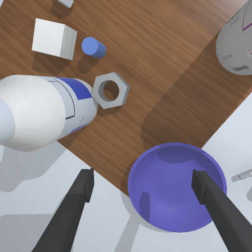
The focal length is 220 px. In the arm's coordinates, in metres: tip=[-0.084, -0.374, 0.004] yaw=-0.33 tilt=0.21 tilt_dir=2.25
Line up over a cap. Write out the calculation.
Cap: pixel (93, 47)
Where the gripper would land: (152, 141)
Gap right in the picture ≈ -0.054 m
Gap up in the picture ≈ 0.089 m
Picture right, in the arm's axes = (cos(yaw), sin(yaw)) = (cos(-0.33), sin(-0.33)) = (0.946, -0.324)
Picture up, in the arm's axes = (-sin(yaw), cos(yaw)) = (0.324, 0.946)
Move = gap right × picture right + gap up × picture up = -0.054 × (0.946, -0.324) + 0.089 × (0.324, 0.946) = (-0.022, 0.102) m
Goal = tip + move = (-0.084, -0.374) + (-0.022, 0.102) = (-0.106, -0.272) m
Distance to move = √((-0.022)² + 0.102²) = 0.104 m
Already lined up (within 0.02 m)? 0.104 ≥ 0.02, so no
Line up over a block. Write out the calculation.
Block: pixel (54, 39)
Where the gripper would land: (152, 141)
Gap right in the picture ≈ -0.091 m
Gap up in the picture ≈ 0.098 m
Picture right, in the arm's axes = (cos(yaw), sin(yaw)) = (cos(-0.33), sin(-0.33)) = (0.946, -0.324)
Picture up, in the arm's axes = (-sin(yaw), cos(yaw)) = (0.324, 0.946)
Move = gap right × picture right + gap up × picture up = -0.091 × (0.946, -0.324) + 0.098 × (0.324, 0.946) = (-0.054, 0.122) m
Goal = tip + move = (-0.084, -0.374) + (-0.054, 0.122) = (-0.138, -0.252) m
Distance to move = √((-0.054)² + 0.122²) = 0.133 m
Already lined up (within 0.02 m)? 0.133 ≥ 0.02, so no
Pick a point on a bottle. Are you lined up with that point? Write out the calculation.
Bottle: pixel (42, 110)
Where the gripper would land: (152, 141)
Gap right in the picture ≈ -0.064 m
Gap up in the picture ≈ 0.042 m
Picture right, in the arm's axes = (cos(yaw), sin(yaw)) = (cos(-0.33), sin(-0.33)) = (0.946, -0.324)
Picture up, in the arm's axes = (-sin(yaw), cos(yaw)) = (0.324, 0.946)
Move = gap right × picture right + gap up × picture up = -0.064 × (0.946, -0.324) + 0.042 × (0.324, 0.946) = (-0.047, 0.060) m
Goal = tip + move = (-0.084, -0.374) + (-0.047, 0.060) = (-0.131, -0.314) m
Distance to move = √((-0.047)² + 0.060²) = 0.076 m
Lined up (within 0.02 m)? 0.076 ≥ 0.02, so no
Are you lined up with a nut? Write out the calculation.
Nut: pixel (100, 94)
Where the gripper would land: (152, 141)
Gap right in the picture ≈ -0.053 m
Gap up in the picture ≈ 0.049 m
Picture right, in the arm's axes = (cos(yaw), sin(yaw)) = (cos(-0.33), sin(-0.33)) = (0.946, -0.324)
Picture up, in the arm's axes = (-sin(yaw), cos(yaw)) = (0.324, 0.946)
Move = gap right × picture right + gap up × picture up = -0.053 × (0.946, -0.324) + 0.049 × (0.324, 0.946) = (-0.034, 0.064) m
Goal = tip + move = (-0.084, -0.374) + (-0.034, 0.064) = (-0.118, -0.310) m
Distance to move = √((-0.034)² + 0.064²) = 0.072 m
Lined up (within 0.02 m)? 0.072 ≥ 0.02, so no
